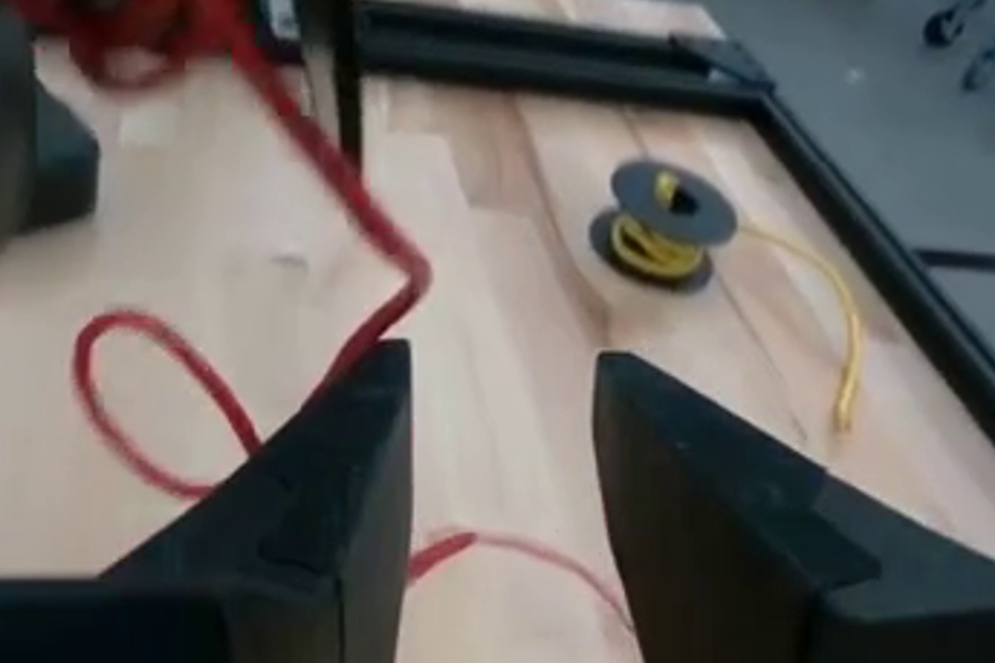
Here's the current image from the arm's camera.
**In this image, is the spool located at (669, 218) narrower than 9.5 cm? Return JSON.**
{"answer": true}

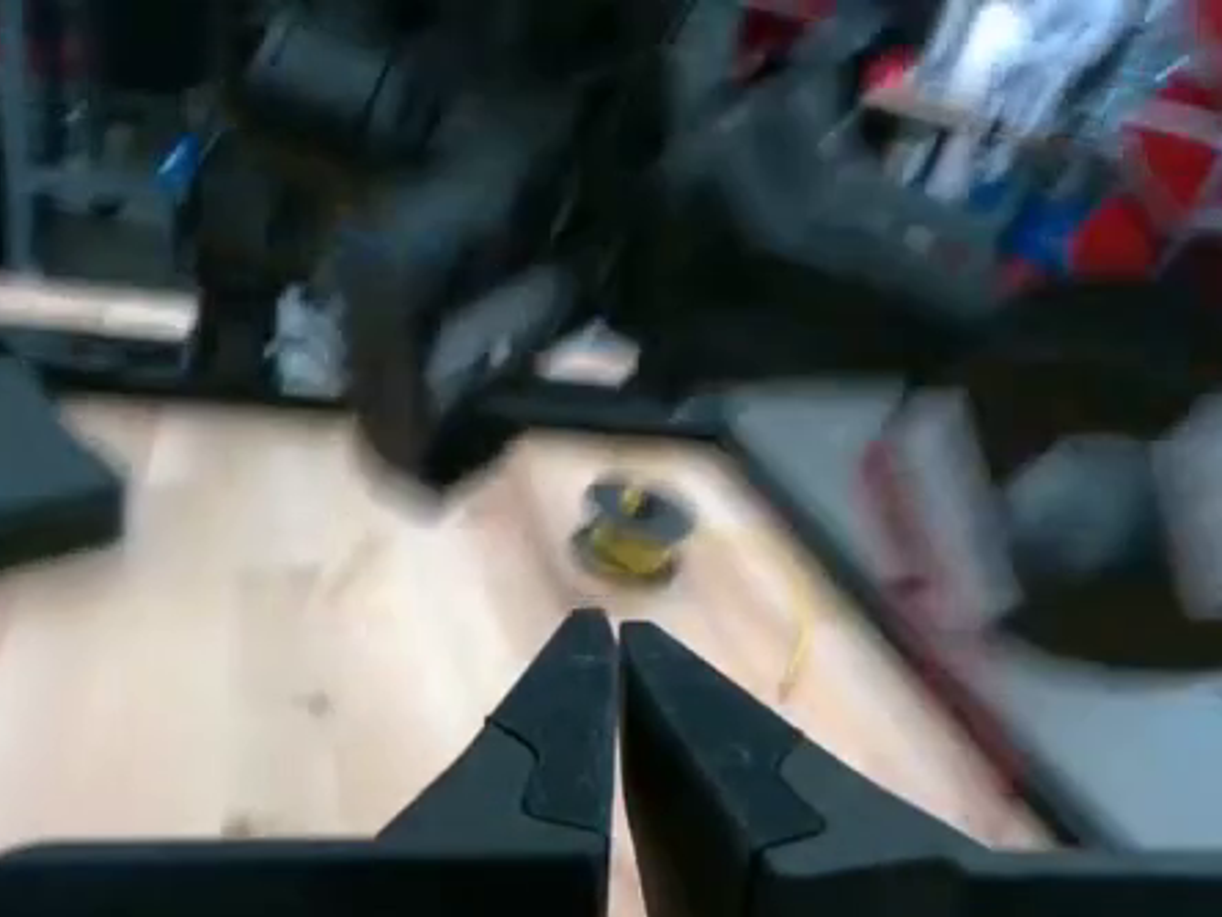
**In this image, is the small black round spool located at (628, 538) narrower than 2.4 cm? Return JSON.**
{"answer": false}

